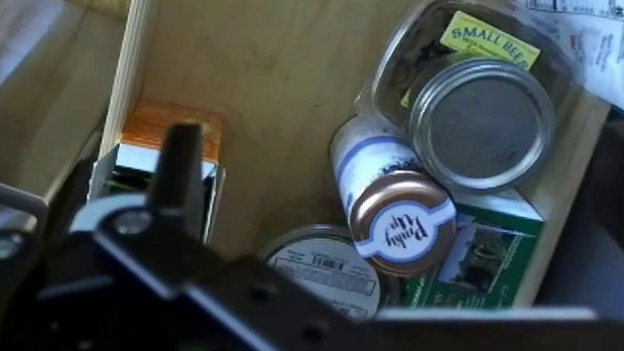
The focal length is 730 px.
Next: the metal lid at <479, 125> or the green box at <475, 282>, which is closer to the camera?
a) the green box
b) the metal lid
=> b
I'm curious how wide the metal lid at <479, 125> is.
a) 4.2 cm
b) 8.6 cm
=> b
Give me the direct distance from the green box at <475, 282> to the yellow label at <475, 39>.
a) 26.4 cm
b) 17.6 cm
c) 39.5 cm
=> b
